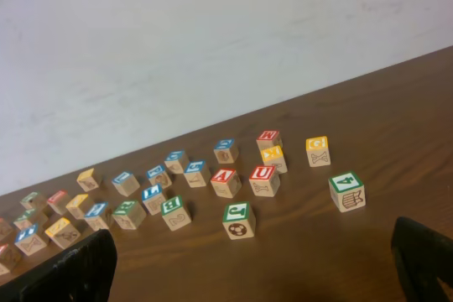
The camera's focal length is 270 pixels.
* **measured fingertip distance to the wooden block near (175, 213) (centimeters):** 28.6
* **fingertips to the yellow block near (317, 143) (centimeters):** 31.3
